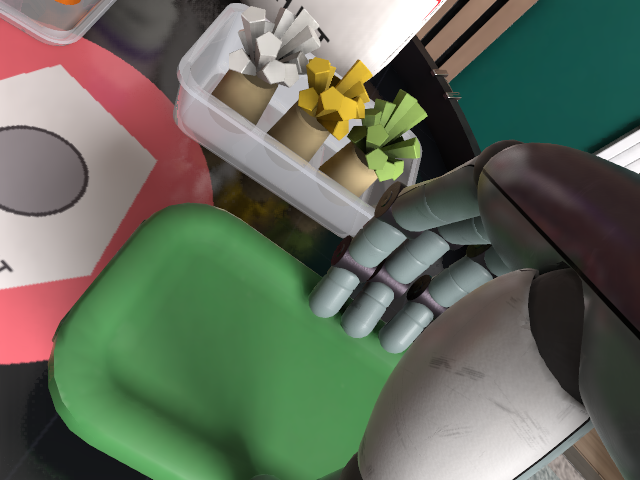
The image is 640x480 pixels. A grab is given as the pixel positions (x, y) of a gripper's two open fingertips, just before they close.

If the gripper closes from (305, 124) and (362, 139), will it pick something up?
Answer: No

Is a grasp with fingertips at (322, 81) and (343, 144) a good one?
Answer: No

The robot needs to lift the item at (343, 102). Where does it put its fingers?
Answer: [[298, 121], [361, 103]]

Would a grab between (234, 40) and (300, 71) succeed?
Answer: Yes

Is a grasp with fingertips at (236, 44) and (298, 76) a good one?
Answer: Yes

